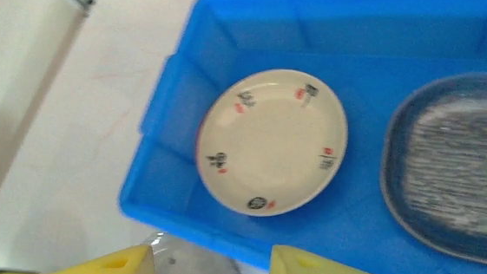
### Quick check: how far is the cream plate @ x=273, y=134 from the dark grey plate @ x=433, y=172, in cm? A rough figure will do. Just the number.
14

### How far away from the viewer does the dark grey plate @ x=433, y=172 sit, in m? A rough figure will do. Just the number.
0.27

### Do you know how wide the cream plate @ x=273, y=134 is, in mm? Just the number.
151

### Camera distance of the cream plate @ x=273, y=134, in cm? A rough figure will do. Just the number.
35

